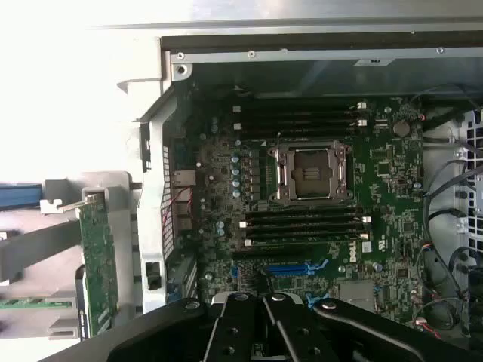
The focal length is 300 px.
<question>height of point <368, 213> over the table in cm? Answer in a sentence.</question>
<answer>Relative to the table, the height of point <368, 213> is 2.7 centimeters.</answer>
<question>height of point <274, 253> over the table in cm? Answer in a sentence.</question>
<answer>Relative to the table, the height of point <274, 253> is 1.5 centimeters.</answer>
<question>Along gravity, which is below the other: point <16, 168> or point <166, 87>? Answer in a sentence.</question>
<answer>The one that's lower is point <16, 168>.</answer>
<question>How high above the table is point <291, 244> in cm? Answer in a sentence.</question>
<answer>Measured up from the table, point <291, 244> is at 1.8 centimeters.</answer>
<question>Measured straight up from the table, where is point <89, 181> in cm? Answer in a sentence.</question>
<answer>Point <89, 181> is 0.0 centimeters above the table.</answer>
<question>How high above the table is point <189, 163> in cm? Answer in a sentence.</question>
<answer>Measured up from the table, point <189, 163> is at 2.8 centimeters.</answer>
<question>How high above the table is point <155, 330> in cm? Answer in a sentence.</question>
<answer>Measured up from the table, point <155, 330> is at 28.9 centimeters.</answer>
